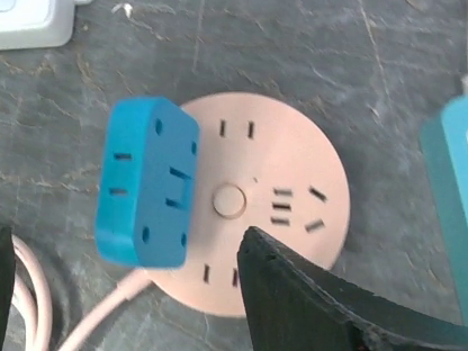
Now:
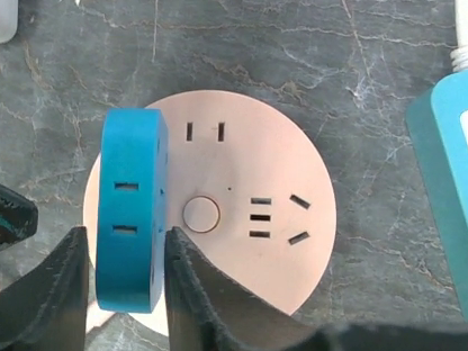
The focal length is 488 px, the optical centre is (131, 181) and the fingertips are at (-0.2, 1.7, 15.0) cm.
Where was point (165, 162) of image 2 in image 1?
[192, 150]
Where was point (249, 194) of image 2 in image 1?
[272, 185]
